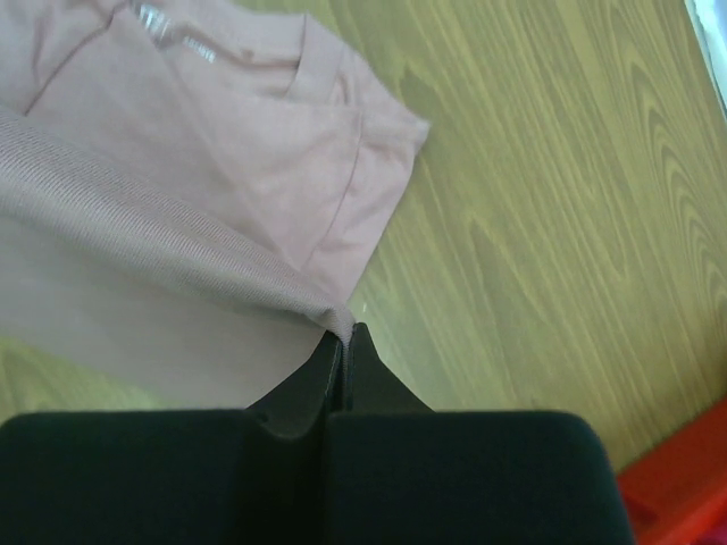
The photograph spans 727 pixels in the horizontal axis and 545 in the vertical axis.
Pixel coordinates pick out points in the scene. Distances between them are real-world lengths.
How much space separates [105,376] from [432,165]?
9.28 inches

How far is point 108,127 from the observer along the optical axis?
0.801 ft

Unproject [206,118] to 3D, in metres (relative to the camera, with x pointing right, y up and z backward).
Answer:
(-0.091, 0.089, -0.252)

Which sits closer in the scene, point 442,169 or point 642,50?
point 442,169

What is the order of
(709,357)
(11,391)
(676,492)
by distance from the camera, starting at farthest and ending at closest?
(709,357)
(676,492)
(11,391)

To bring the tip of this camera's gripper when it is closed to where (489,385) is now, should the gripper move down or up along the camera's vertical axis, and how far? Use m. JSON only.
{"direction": "down", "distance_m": 0.056}

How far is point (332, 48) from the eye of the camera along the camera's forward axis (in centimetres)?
27.2

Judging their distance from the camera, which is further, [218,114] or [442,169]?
[442,169]

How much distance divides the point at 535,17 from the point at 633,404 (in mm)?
291

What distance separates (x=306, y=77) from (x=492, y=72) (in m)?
0.129

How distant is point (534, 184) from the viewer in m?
0.311

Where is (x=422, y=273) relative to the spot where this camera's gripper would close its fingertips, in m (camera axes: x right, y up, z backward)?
(0.042, 0.021, -0.144)

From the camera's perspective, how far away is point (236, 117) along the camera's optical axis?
0.837 ft

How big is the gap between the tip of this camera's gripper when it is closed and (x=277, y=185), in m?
0.143

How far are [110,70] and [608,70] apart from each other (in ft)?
1.078

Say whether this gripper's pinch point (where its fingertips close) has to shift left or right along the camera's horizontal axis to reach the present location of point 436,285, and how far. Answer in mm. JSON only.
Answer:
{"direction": "right", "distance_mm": 52}

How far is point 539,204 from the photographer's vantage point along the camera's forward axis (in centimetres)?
31.2

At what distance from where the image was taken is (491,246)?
0.304 metres

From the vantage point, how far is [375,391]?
0.294 ft

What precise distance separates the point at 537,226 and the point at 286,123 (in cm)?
18.3

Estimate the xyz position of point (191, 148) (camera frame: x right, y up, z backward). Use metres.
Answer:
(-0.102, 0.074, -0.257)

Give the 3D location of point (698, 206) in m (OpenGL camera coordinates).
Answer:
(0.258, 0.054, -0.343)

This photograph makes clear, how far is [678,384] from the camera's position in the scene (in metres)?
0.340

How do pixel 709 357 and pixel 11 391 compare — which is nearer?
pixel 11 391

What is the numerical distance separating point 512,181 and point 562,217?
0.046 meters

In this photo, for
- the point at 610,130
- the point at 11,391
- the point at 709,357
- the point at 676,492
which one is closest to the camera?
the point at 11,391

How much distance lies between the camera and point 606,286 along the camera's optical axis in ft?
1.065
